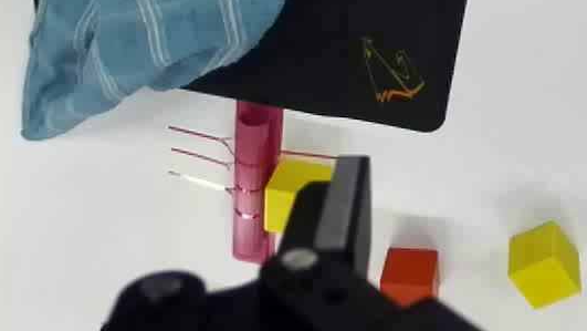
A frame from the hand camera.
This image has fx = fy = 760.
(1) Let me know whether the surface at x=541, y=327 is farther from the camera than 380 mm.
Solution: Yes
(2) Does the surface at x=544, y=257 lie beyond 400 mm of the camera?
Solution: Yes
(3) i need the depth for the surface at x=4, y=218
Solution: 871 mm
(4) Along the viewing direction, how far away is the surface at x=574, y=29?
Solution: 569 mm
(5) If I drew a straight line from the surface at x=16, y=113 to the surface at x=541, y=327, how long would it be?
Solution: 556 mm
